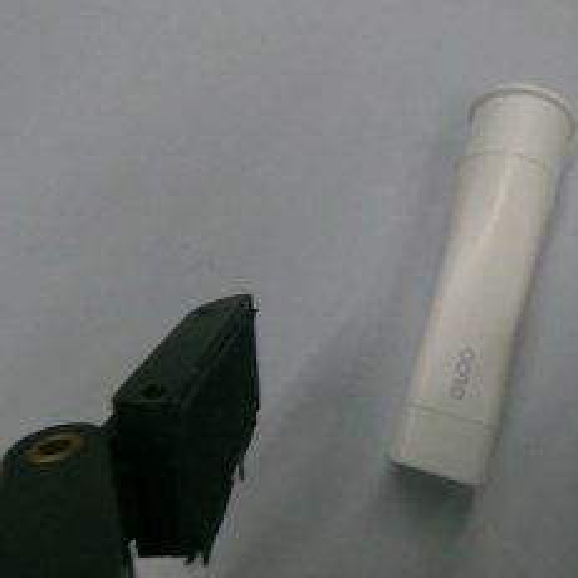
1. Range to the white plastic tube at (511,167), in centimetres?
approx. 12.1 centimetres
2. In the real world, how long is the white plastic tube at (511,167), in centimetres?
approx. 8.8 centimetres
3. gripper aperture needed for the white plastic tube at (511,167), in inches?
approx. 0.7 inches
